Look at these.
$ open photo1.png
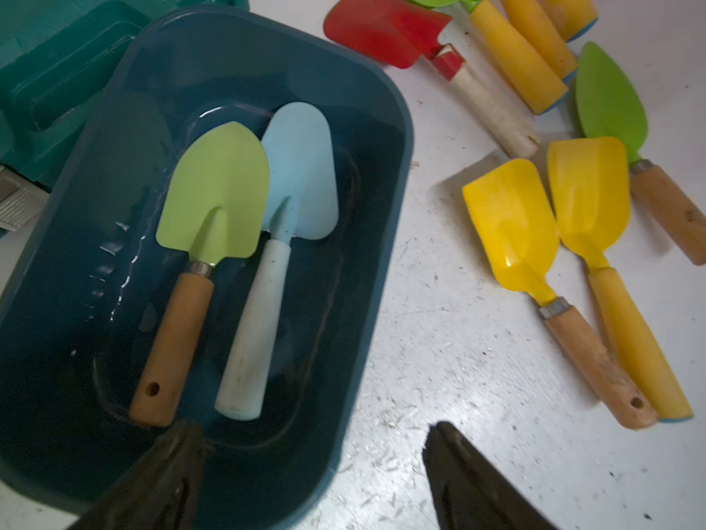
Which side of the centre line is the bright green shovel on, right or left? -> Left
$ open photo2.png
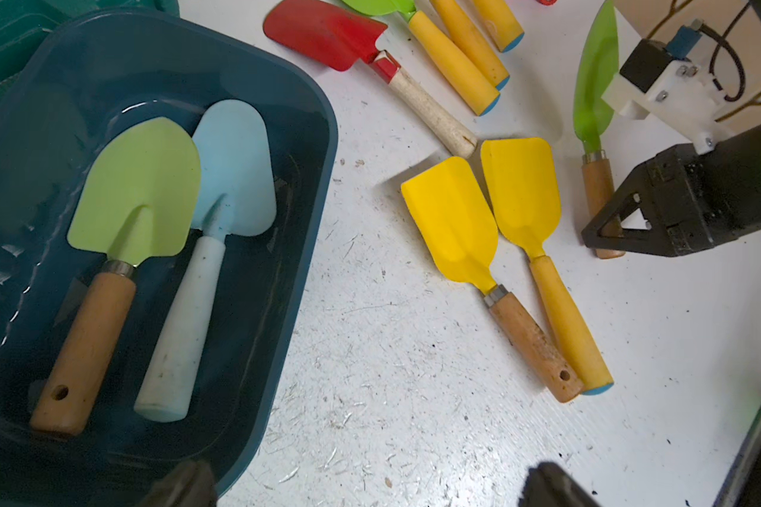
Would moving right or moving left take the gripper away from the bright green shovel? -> Left
